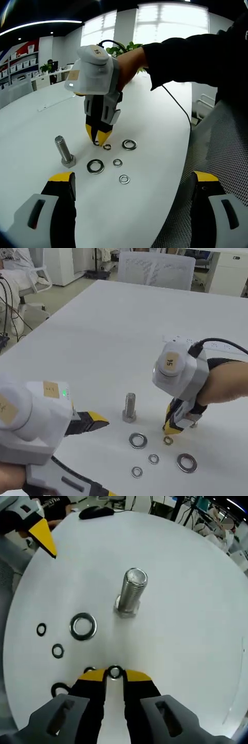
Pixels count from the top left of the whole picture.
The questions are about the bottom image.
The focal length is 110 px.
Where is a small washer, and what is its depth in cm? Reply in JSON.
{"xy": [115, 671], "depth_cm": 12.1}
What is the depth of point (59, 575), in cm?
15.4
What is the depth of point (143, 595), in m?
0.145
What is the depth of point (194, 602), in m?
0.144
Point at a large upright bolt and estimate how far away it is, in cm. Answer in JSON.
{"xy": [130, 594], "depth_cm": 9.2}
